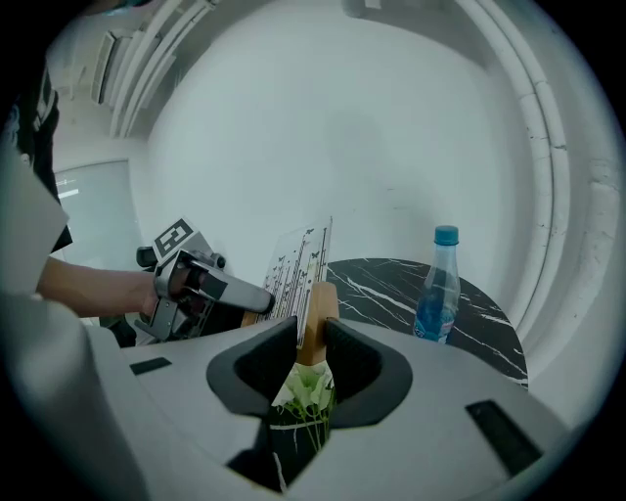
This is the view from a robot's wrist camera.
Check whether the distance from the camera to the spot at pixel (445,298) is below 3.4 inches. no
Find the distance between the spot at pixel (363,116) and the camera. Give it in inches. 17.9 inches
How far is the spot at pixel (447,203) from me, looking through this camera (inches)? 17.5 inches
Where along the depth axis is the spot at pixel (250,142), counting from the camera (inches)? 25.9 inches
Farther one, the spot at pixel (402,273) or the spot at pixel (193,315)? the spot at pixel (402,273)
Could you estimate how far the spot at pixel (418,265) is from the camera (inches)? 19.0 inches
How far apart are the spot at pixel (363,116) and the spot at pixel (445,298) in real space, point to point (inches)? 26.1 inches
